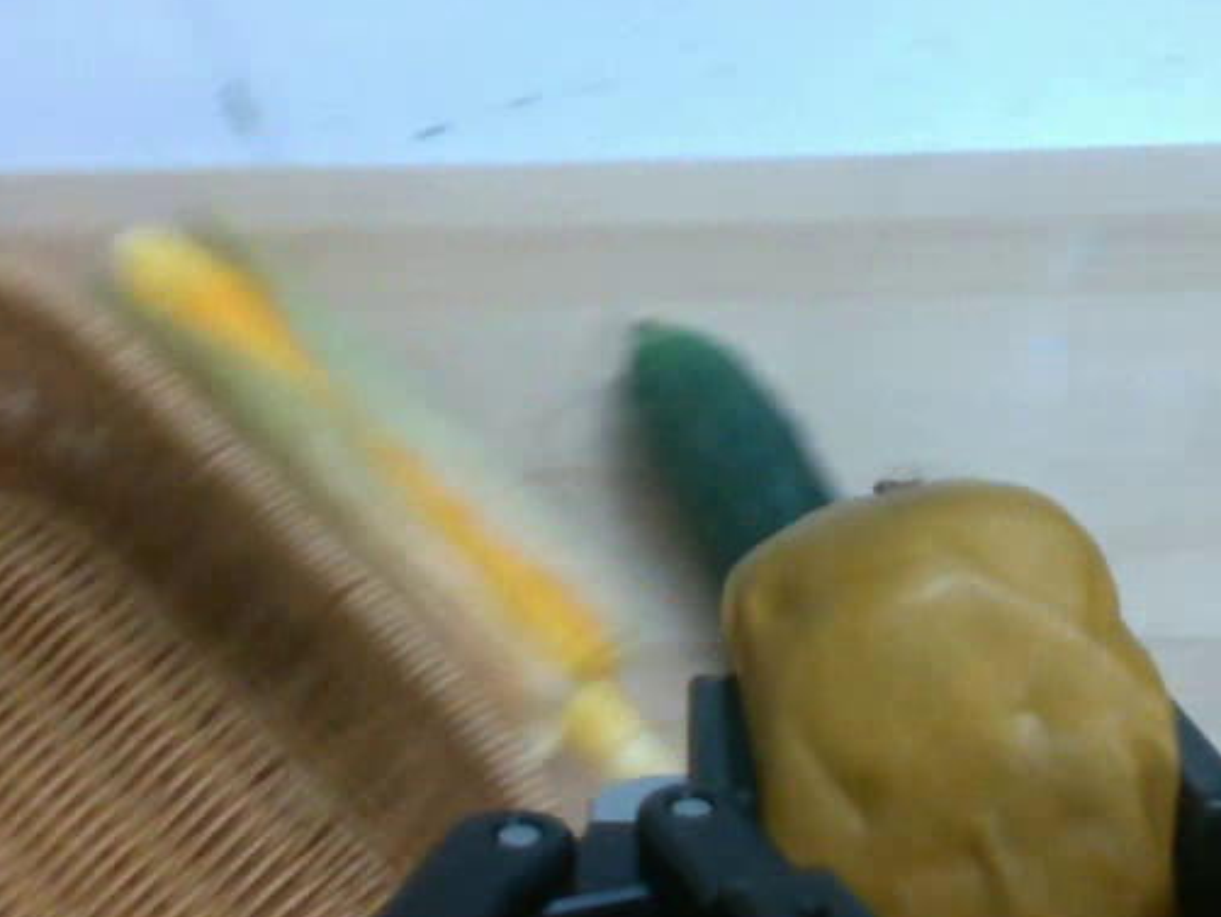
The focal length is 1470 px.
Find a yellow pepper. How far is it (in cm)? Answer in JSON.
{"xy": [961, 718], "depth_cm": 14.6}
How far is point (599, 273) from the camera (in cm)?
42.5
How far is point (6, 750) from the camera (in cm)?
38.9
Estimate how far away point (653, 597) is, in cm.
39.4
